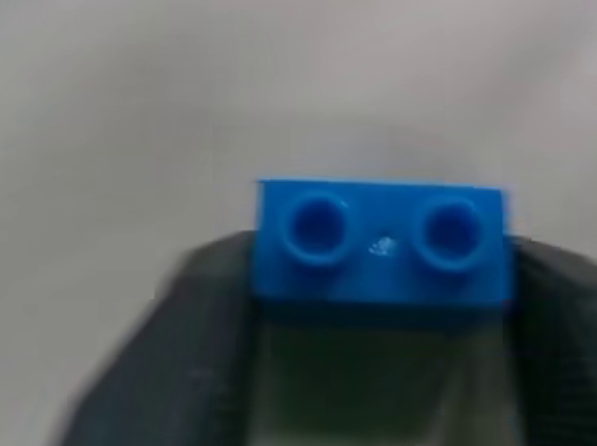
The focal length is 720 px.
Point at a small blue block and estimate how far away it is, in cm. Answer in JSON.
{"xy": [383, 249], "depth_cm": 9.2}
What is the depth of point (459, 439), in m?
0.098
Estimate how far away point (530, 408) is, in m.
0.095
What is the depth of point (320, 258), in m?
0.089
